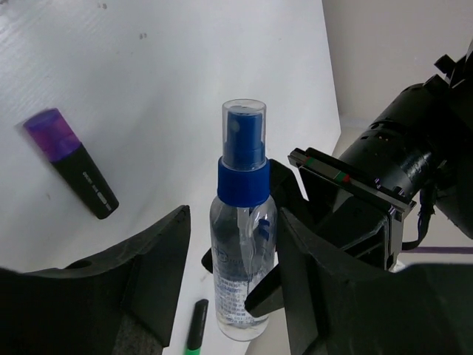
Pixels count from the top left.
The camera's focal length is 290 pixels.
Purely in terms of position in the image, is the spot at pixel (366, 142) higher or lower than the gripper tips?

Higher.

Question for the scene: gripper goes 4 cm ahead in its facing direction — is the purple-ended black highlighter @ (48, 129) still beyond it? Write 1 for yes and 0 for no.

1

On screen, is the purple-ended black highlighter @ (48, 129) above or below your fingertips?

Above.

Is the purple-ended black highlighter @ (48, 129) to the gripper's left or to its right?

Left.

